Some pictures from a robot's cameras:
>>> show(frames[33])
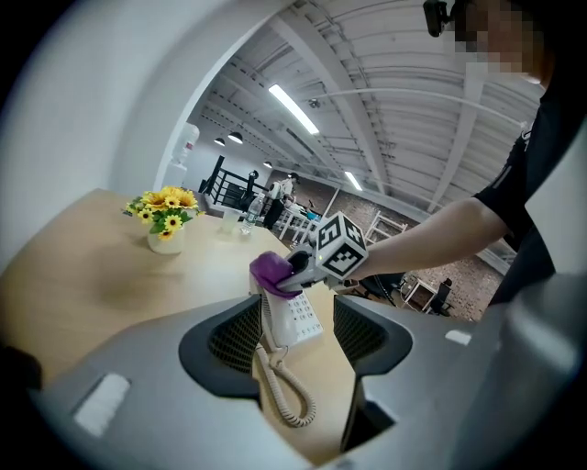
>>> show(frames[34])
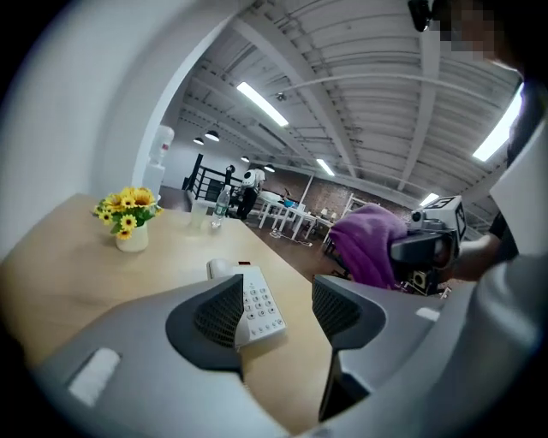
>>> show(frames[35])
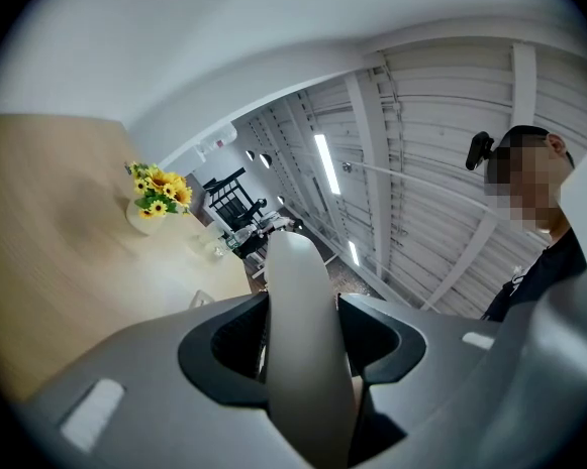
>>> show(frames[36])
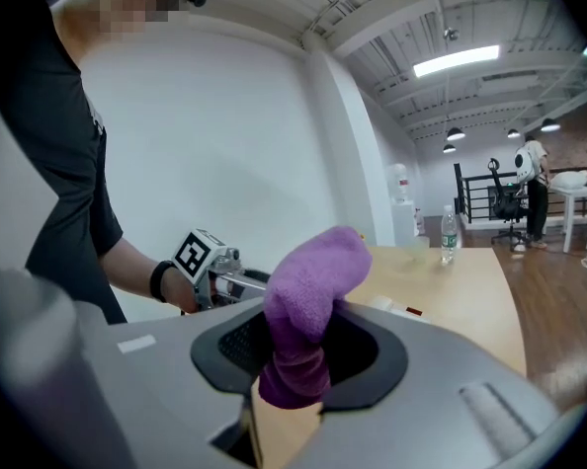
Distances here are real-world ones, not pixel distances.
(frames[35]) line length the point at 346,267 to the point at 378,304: 5.77 m
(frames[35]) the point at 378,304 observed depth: 0.07 m
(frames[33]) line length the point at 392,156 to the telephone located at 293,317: 3.75 m
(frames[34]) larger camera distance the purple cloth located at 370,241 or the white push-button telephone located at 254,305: the white push-button telephone
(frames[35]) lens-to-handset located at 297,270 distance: 0.10 m
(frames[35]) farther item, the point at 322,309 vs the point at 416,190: the point at 416,190
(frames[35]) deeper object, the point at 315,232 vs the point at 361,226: the point at 315,232
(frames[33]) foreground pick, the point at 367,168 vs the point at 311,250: the point at 311,250
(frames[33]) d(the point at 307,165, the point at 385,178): 3.15 m
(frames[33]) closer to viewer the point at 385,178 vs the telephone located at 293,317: the telephone located at 293,317
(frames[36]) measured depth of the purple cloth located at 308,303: 0.08 m
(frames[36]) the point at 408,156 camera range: 3.32 m
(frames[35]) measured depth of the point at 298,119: 2.89 m
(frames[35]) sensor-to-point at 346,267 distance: 5.39 m
